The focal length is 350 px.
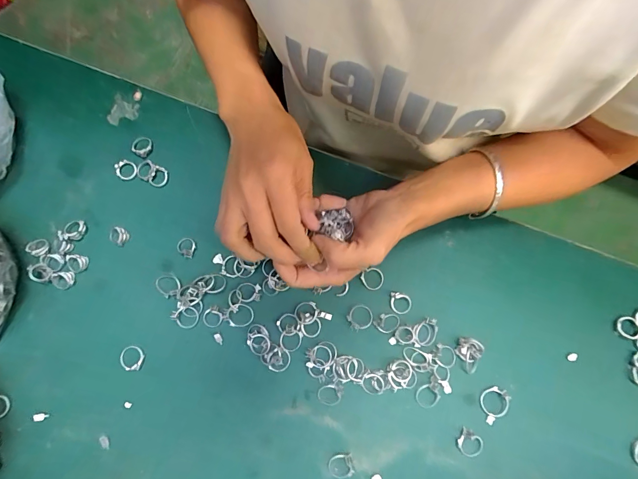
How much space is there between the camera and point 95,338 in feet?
1.083

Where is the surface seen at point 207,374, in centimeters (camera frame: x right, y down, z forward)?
(-10.5, 12.7, 32.6)

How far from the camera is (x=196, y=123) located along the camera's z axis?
0.373 meters

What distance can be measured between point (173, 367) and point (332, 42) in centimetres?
30.4

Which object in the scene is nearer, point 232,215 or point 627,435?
point 232,215

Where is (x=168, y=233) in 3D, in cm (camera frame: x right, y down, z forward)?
(-15.2, -0.6, 35.0)

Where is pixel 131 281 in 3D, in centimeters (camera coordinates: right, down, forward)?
(-18.3, 4.1, 34.0)

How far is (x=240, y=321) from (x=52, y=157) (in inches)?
10.54

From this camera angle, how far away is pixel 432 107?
0.225 metres

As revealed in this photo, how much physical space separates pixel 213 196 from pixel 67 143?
0.170 metres

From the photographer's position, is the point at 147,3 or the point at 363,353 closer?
the point at 363,353

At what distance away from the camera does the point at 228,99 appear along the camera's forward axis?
284mm

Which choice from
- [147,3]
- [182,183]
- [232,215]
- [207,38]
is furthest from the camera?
[147,3]

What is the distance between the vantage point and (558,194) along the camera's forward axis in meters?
0.310

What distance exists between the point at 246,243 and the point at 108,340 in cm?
19.3

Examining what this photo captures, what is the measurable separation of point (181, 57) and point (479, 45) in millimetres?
1319

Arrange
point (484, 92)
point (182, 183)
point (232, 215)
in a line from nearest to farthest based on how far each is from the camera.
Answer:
point (484, 92), point (232, 215), point (182, 183)

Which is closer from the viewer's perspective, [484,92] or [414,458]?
[484,92]

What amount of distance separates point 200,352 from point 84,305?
12.3cm

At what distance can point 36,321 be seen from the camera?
33.5cm

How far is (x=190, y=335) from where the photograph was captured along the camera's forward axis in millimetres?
330

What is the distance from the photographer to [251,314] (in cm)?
33.4

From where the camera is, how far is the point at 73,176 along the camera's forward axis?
0.363 m
